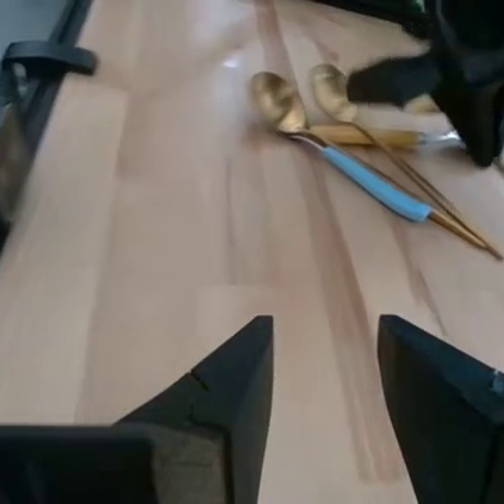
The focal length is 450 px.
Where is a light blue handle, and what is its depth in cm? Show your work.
Pixel: (388, 195)
Edges: (322, 153), (425, 217)
Span in pixels = √((425 - 322)² + (217 - 153)²) = 121 px
Physical span ≈ 8.7 cm
Distance = focal length × physical span / span in pixels = 450 × 8.7 / 121 = 32.4 cm
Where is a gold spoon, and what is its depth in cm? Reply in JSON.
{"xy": [326, 77], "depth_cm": 35.7}
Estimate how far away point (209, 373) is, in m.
0.074
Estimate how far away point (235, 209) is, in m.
0.273
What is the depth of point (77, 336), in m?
0.193
